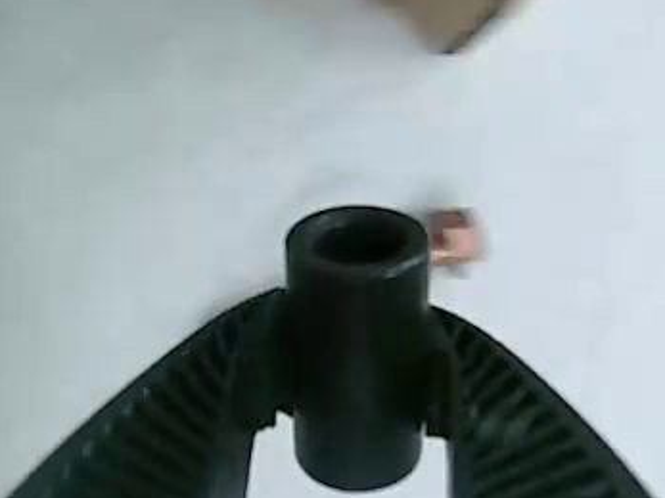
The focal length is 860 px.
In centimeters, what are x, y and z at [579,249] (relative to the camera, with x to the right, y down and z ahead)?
(6.6, 0.0, 22.9)

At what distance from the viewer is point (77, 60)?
215mm

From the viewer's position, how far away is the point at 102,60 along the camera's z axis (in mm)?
216

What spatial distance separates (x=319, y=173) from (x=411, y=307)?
0.342 feet

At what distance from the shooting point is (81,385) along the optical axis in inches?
8.79

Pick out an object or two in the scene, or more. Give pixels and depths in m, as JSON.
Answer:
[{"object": "copper bolt", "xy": [451, 236], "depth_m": 0.218}, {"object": "black sleeve", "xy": [357, 359], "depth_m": 0.123}]

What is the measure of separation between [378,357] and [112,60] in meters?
0.127

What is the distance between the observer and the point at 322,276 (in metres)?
0.119

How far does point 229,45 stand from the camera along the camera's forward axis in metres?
0.217

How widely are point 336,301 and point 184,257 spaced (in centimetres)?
10.9

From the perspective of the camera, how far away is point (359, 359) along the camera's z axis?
4.86 inches

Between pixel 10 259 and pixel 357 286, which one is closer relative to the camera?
pixel 357 286

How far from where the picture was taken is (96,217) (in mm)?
220

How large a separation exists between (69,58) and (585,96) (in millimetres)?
132

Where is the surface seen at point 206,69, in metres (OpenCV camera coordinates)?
(-0.032, -0.045, 0.217)

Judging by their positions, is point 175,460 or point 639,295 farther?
point 639,295

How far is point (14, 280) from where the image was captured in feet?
0.722
